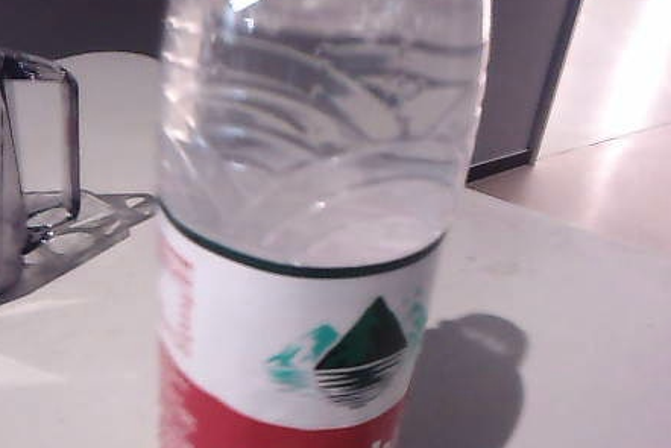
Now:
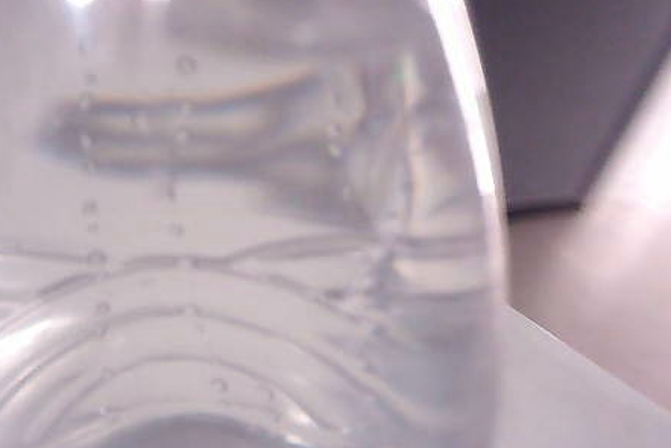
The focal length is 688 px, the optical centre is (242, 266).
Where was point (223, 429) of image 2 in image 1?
hidden
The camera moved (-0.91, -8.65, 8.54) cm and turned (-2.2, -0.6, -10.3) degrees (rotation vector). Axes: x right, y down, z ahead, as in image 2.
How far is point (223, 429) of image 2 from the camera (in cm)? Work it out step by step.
In image 1: hidden, so can't triangulate
Depth ≈ 26.8 cm
